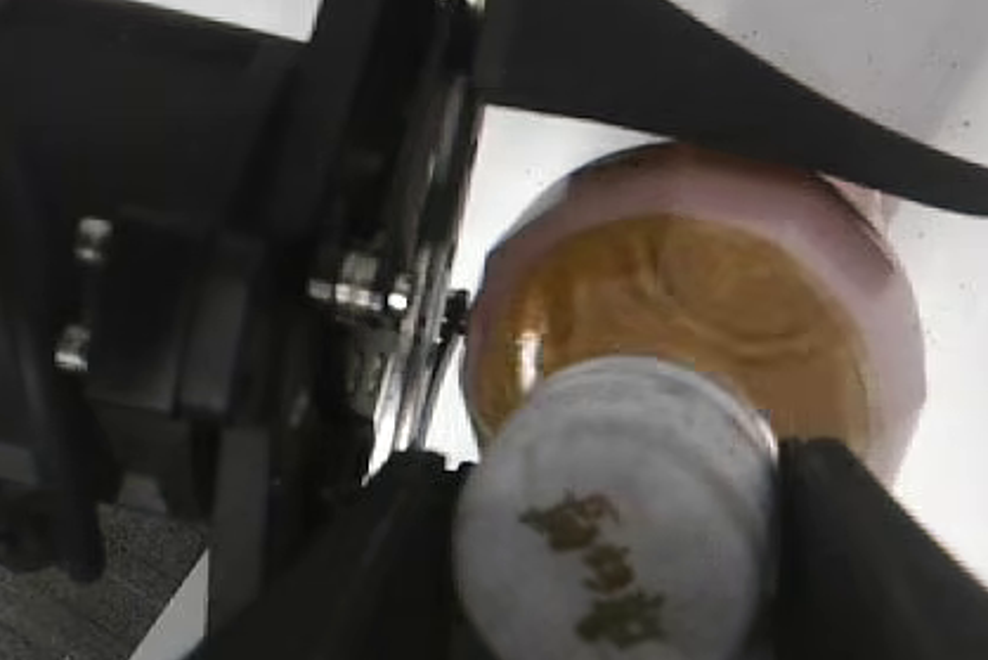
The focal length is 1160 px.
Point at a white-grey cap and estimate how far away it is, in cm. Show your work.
Position in the image: (615, 528)
Opposite edges: (453, 520), (771, 547)
Apparent span = sqrt((771 - 453)**2 + (547 - 520)**2) = 319 px
Actual span ~ 2.8 cm
Depth = focal length * actual span / apparent span = 1160 * 2.8 / 319 = 10.2 cm
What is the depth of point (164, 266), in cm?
12.0
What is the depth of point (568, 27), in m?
0.14
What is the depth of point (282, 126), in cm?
13.0
